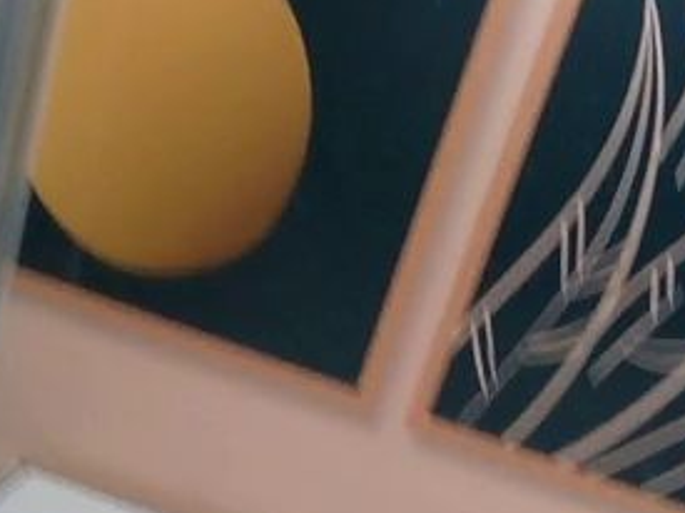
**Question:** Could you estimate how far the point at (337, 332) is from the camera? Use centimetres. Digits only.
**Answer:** 55.0

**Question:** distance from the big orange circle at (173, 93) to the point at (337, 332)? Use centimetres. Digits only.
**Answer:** 15.7

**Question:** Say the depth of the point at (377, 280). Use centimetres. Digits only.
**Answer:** 54.3

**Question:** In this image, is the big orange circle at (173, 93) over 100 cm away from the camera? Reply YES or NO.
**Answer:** NO.

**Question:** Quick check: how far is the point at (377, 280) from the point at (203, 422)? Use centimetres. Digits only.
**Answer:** 13.4

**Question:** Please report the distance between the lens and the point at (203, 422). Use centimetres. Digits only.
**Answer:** 57.1

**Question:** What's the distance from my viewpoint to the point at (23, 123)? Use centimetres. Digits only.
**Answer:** 55.0

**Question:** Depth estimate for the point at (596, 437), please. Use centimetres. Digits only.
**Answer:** 53.6

